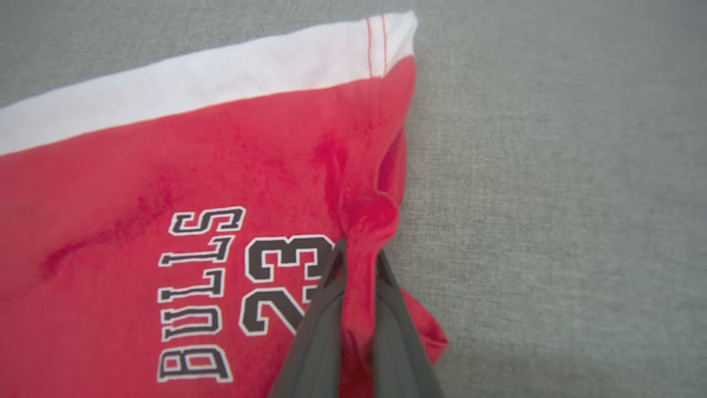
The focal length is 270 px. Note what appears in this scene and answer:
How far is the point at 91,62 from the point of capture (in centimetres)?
14.0

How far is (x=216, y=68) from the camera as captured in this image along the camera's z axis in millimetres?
138

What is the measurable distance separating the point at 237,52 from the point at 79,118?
9.0 centimetres

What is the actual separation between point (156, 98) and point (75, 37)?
0.072 meters

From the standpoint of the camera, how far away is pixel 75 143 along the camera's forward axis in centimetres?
13.3

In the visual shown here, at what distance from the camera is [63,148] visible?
0.435ft

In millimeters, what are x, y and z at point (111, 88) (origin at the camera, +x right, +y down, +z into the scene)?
(-129, -69, 141)

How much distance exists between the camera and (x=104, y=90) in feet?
0.462

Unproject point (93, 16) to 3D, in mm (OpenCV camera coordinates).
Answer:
(-151, -118, 150)

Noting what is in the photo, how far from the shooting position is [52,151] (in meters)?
0.133

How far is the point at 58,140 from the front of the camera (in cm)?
13.5

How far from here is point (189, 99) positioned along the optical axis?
0.134 m

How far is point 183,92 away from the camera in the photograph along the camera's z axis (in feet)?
0.448

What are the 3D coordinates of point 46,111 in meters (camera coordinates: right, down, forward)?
(-0.168, -0.059, 0.141)
